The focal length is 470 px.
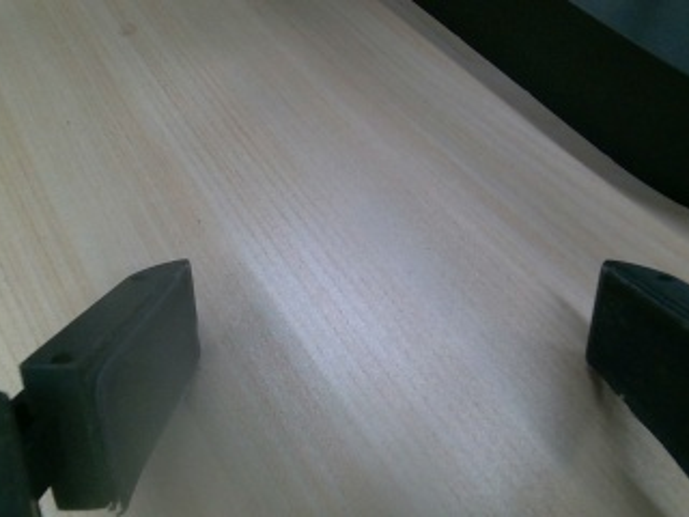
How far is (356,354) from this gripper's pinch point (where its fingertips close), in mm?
20

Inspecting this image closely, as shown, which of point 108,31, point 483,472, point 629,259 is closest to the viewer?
point 483,472

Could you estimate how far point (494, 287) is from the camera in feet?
0.35

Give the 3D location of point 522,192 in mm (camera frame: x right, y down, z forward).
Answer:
(46, -17, 119)

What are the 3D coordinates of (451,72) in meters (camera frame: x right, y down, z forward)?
(0.032, -0.057, 0.141)

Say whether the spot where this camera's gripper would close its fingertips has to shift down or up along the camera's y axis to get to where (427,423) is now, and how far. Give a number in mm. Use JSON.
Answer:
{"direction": "down", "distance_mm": 26}

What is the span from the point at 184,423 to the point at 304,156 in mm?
72

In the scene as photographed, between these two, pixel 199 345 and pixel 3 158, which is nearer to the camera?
pixel 199 345

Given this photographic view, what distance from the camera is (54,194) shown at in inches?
4.80

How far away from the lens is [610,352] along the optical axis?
8.1cm

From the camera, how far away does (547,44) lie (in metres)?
0.13

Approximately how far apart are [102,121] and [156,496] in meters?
0.10

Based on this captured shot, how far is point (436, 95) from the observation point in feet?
0.45

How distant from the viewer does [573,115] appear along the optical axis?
0.13 meters

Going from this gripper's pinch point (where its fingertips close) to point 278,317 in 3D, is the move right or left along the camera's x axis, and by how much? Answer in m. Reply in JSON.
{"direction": "left", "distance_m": 0.025}

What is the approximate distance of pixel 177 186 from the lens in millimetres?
122

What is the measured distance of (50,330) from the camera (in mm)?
104

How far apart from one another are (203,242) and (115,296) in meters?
0.04

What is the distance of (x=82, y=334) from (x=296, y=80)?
10.3cm

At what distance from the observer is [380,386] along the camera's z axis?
9.7 centimetres

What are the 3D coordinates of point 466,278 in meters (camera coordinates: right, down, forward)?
(0.028, 0.005, 0.108)

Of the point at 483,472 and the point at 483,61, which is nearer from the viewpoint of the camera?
the point at 483,472

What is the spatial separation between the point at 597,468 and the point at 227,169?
10.8cm

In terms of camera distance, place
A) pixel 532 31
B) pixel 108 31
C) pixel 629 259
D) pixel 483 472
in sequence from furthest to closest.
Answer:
pixel 108 31 → pixel 532 31 → pixel 629 259 → pixel 483 472

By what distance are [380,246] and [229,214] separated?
0.04 metres

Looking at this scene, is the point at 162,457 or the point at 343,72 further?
the point at 343,72

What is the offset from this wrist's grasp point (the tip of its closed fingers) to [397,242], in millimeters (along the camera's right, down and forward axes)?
(2, -10, 1)
